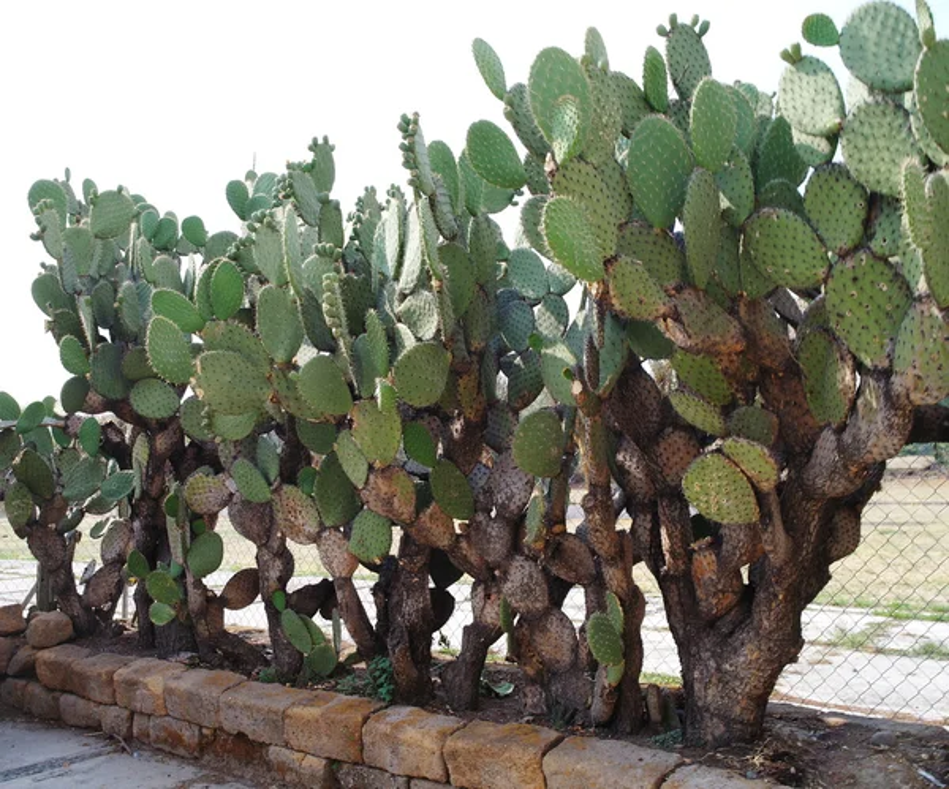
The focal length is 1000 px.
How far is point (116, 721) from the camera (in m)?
5.145
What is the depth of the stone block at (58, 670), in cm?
557.8
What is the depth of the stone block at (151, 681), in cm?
503.1
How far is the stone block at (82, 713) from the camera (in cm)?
537.5
